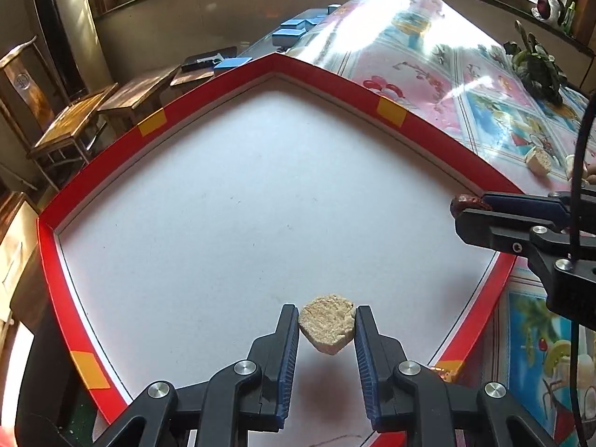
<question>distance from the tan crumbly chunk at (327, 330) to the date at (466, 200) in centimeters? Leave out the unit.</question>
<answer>9.4</answer>
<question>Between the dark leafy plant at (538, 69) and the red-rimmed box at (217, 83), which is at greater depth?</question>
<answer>dark leafy plant</answer>
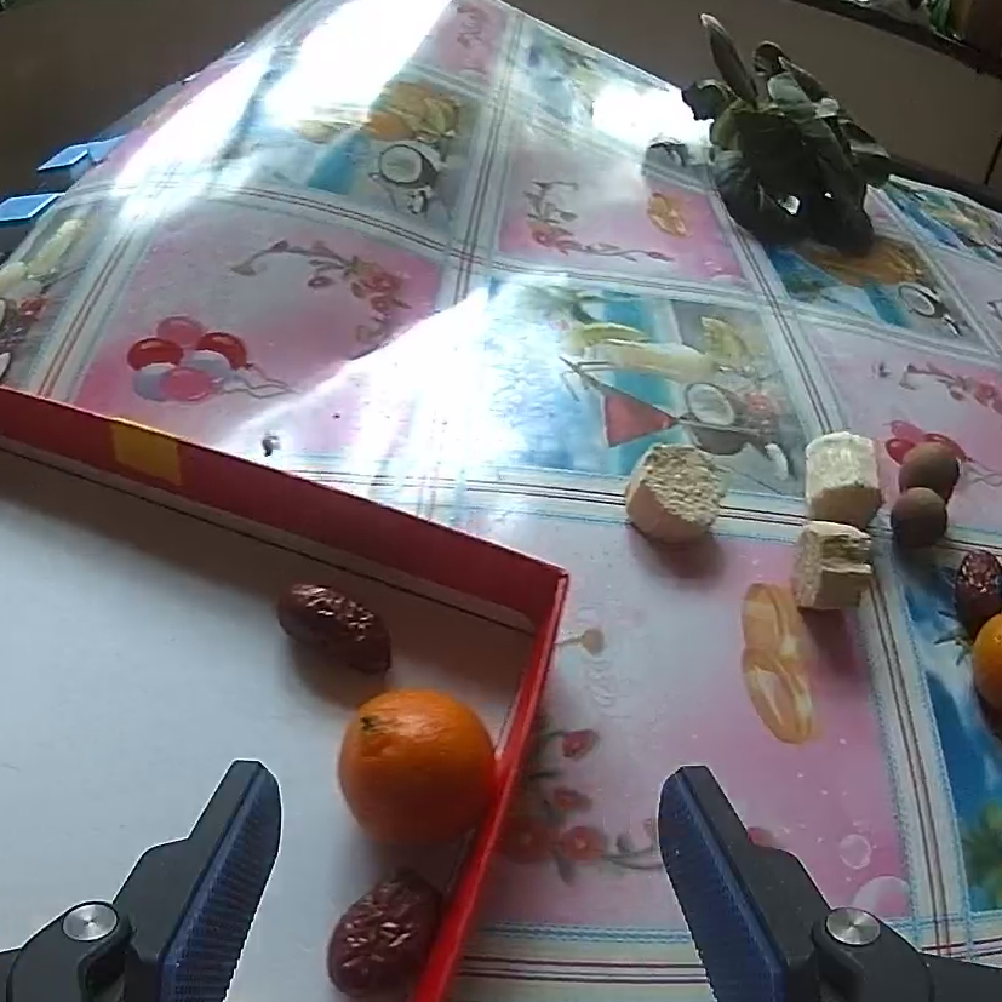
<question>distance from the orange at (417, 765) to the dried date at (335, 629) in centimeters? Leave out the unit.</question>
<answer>4.9</answer>
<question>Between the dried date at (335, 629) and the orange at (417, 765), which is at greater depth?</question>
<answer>dried date</answer>
